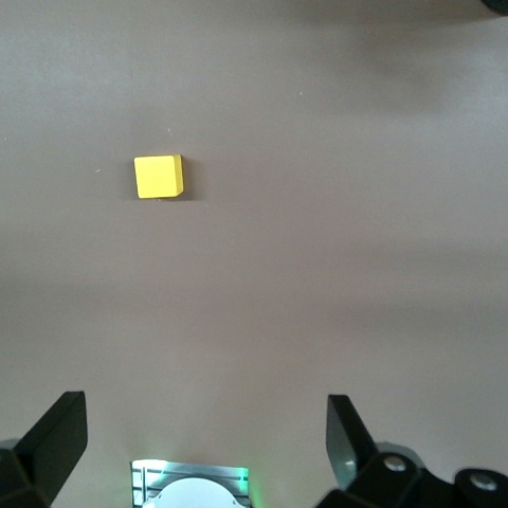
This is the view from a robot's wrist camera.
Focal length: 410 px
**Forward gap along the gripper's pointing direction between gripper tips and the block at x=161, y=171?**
35.6 cm

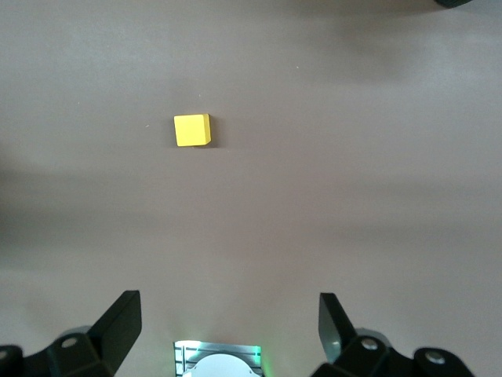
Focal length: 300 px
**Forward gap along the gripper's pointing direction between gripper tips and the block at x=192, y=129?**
35.5 cm

